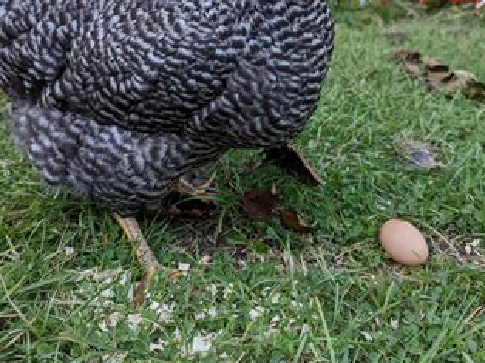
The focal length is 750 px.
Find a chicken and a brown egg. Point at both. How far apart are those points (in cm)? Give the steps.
Chicken: at (162, 56), depth ~ 73.1 cm
Brown egg: at (403, 243), depth ~ 77.4 cm
Difference across the image ~ 30.8 cm
Depth difference = 77.4 - 73.1 = 4.3 cm
Straight-line distance = sqrt(difference across the image**2 + depth difference**2) = sqrt(30.8**2 + 4.3**2) = 31.1 cm
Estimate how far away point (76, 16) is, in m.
0.817
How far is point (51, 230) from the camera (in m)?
0.813
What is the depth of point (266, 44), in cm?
72.3
